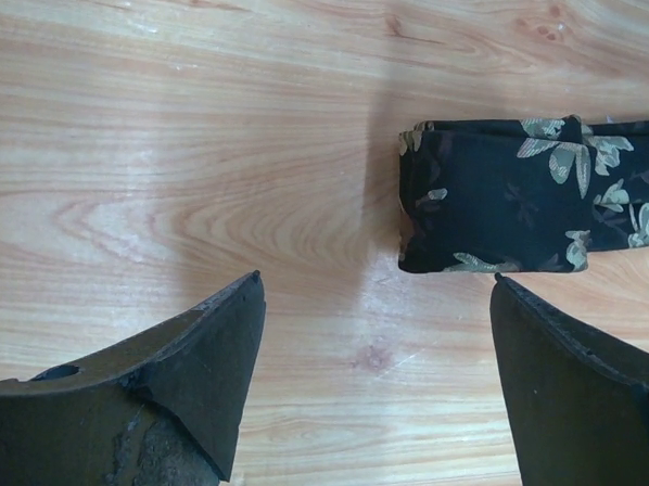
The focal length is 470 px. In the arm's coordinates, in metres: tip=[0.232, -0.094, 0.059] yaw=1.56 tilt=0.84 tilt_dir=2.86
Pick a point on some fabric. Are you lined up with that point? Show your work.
Fabric: at (531, 192)
Spot straight below the gripper: (342, 260)
Error right in the image ~ 0.054 m
Error up in the image ~ 0.030 m
Image right, in the arm's axes = (cos(yaw), sin(yaw)) = (cos(1.56), sin(1.56)) = (0.011, 1.000)
Image up, in the arm's axes = (-sin(yaw), cos(yaw)) = (-1.000, 0.011)
Move = error right * image right + error up * image up = 0.054 * (0.011, 1.000) + 0.030 * (-1.000, 0.011) = (-0.029, 0.054) m
New position = tip + move = (0.232, -0.094) + (-0.029, 0.054) = (0.203, -0.040) m
Distance to move = sqrt((-0.029)**2 + 0.054**2) = 0.061 m
Lined up (within 0.02 m)? 0.061 >= 0.02, so no
